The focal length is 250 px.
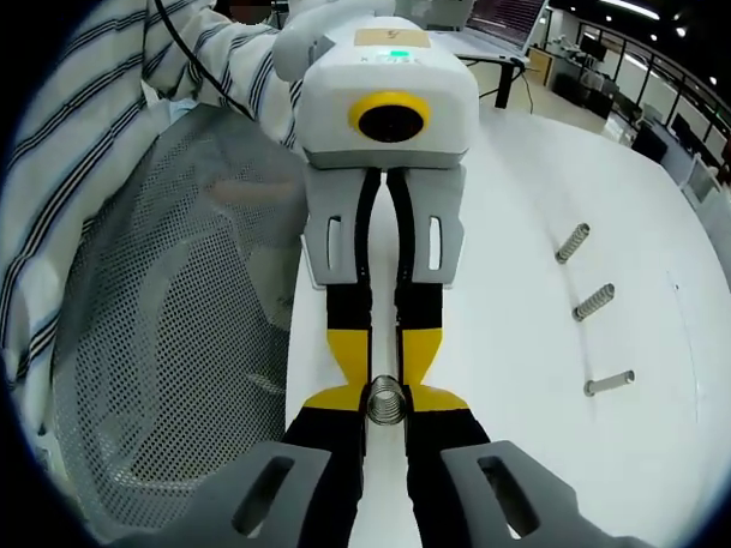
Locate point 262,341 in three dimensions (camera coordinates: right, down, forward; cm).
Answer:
(-9.8, 6.3, 22.1)

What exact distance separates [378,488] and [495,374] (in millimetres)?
131

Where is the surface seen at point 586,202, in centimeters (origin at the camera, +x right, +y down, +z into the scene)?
(33.7, -11.3, 26.9)

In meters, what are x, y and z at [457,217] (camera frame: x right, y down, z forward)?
(0.046, -0.028, 0.120)

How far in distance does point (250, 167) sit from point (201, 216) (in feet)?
0.284

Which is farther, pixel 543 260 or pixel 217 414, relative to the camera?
pixel 543 260

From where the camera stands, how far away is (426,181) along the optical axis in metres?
0.118

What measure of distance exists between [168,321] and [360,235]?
15.7 centimetres

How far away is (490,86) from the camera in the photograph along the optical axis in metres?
2.193

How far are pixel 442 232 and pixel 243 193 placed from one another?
21.4 cm

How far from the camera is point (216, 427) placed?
147 millimetres

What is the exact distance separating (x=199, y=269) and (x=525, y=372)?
0.289 m

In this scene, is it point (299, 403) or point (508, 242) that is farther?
point (508, 242)

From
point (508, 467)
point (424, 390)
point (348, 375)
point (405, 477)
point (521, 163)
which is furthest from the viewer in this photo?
point (521, 163)

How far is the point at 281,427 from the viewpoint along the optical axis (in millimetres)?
201

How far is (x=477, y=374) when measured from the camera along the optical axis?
0.179m

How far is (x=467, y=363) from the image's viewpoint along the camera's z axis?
0.607ft

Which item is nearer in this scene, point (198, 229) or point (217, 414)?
point (217, 414)

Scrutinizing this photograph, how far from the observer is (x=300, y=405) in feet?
0.592

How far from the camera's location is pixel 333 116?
75 millimetres

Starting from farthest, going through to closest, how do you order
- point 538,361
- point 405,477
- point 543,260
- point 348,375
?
point 543,260 > point 538,361 > point 405,477 > point 348,375

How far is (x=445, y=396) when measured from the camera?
3.57 inches

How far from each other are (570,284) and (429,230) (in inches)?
8.27
